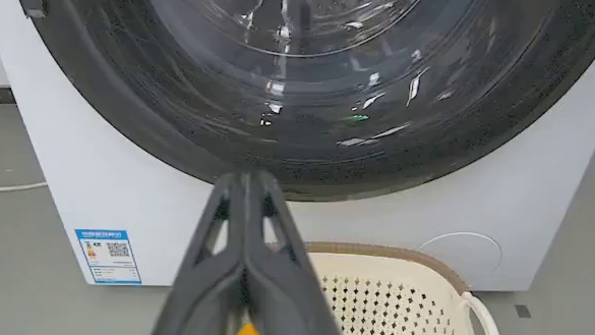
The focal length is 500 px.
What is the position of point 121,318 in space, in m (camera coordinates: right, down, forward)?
(-0.251, 0.214, 0.686)

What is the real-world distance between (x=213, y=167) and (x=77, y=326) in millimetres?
364

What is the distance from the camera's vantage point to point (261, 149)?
48.4 centimetres

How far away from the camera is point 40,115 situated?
50.9cm

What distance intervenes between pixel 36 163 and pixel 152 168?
55.1 centimetres

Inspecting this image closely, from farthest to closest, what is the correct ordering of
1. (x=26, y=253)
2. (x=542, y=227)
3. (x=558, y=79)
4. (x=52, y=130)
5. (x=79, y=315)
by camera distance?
(x=26, y=253), (x=79, y=315), (x=542, y=227), (x=52, y=130), (x=558, y=79)

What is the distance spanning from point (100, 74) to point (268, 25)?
0.554 ft

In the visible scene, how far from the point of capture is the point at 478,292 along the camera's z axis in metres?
0.73

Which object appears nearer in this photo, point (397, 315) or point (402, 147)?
point (402, 147)

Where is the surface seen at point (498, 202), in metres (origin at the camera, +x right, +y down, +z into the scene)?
(0.227, 0.040, 0.585)

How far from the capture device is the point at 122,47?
0.43 meters

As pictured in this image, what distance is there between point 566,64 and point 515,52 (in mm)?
42

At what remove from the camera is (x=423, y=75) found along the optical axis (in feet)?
1.55

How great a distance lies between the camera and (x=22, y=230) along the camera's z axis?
825mm

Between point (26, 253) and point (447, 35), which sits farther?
point (26, 253)

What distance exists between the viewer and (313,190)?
0.51 metres

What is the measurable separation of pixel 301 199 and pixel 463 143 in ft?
0.54

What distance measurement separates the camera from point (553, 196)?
0.58m

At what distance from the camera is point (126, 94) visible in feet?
1.49

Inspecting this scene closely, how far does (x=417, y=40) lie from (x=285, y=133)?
15.7 cm

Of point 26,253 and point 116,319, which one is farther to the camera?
point 26,253

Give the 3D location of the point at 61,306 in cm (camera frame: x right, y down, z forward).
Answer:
(-34.7, 20.5, 70.0)

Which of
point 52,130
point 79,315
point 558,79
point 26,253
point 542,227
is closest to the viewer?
point 558,79
